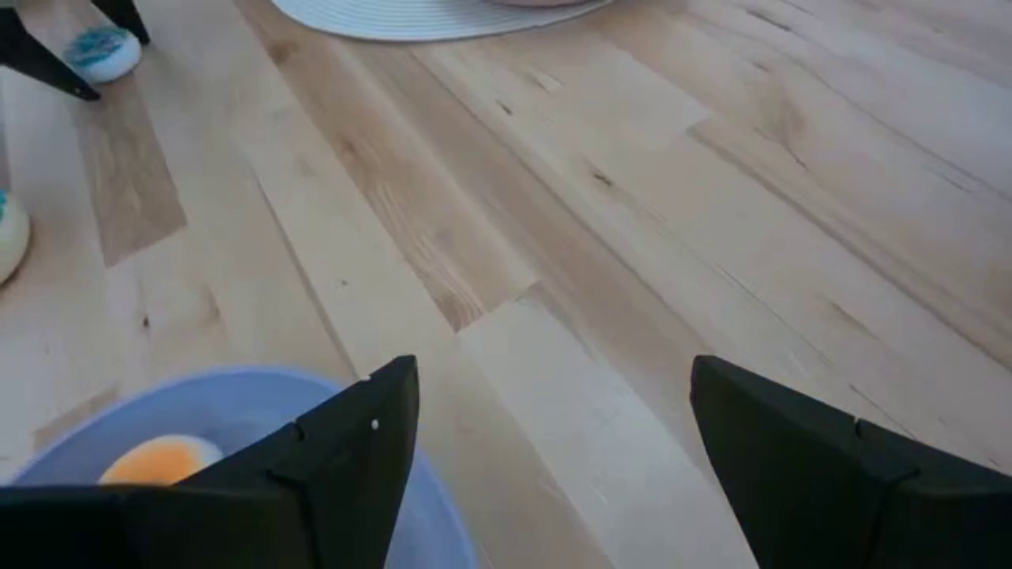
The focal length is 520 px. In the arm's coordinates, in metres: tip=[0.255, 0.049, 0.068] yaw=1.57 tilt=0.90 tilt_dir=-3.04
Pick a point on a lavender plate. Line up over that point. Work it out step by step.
Lavender plate: at (226, 405)
Going straight down, the gripper lands at: (567, 465)
Offset right in the picture ≈ -0.131 m
Offset up in the picture ≈ 0.023 m
Picture right, in the arm's axes = (cos(yaw), sin(yaw)) = (cos(1.57), sin(1.57)) = (0.001, 1.000)
Picture up, in the arm's axes = (-sin(yaw), cos(yaw)) = (-1.000, 0.001)
Move = offset right × picture right + offset up × picture up = -0.131 × (0.001, 1.000) + 0.023 × (-1.000, 0.001) = (-0.023, -0.131) m
Target = tip + move = (0.255, 0.049) + (-0.023, -0.131) = (0.232, -0.082) m
Distance to move = √((-0.023)² + (-0.131)²) = 0.133 m
Lined up before moving (within 0.02 m)? 0.133 ≥ 0.02, so no
